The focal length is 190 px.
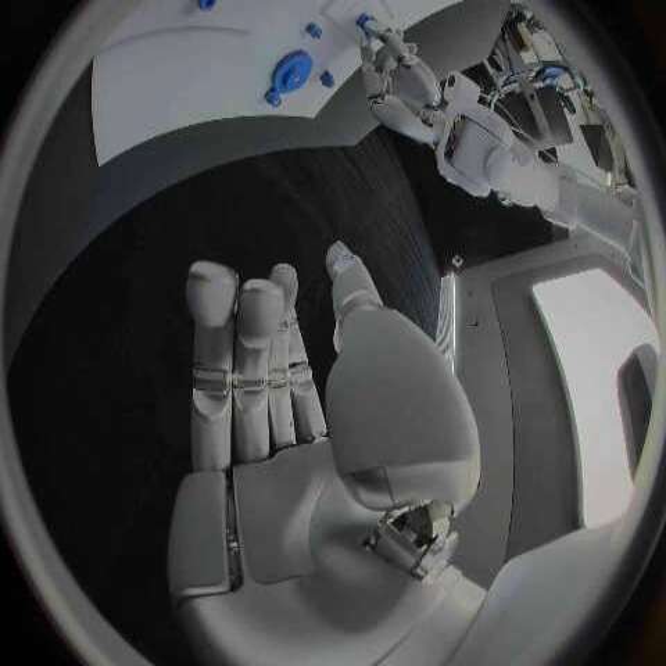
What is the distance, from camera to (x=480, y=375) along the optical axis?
4.340 ft

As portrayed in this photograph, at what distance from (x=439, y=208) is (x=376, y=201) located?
65.24 inches

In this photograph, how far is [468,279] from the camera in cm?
222.5

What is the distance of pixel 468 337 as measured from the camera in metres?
1.666

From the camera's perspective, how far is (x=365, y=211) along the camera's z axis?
1179mm

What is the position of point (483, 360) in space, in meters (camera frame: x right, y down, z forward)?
(1.456, 0.215, 1.383)

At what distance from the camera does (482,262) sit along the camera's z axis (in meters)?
2.198

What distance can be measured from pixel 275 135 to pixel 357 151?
4.188 ft

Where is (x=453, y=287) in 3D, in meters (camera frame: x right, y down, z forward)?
(1.845, -0.512, 2.366)

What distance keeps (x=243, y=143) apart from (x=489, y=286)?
2727 millimetres

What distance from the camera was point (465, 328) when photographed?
176.7 cm

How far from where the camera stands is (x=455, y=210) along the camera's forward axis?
209.9cm

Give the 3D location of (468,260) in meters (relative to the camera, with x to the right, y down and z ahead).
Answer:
(2.169, -0.880, 2.330)

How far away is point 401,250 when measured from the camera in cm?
156.9

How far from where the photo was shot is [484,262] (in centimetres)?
215.3
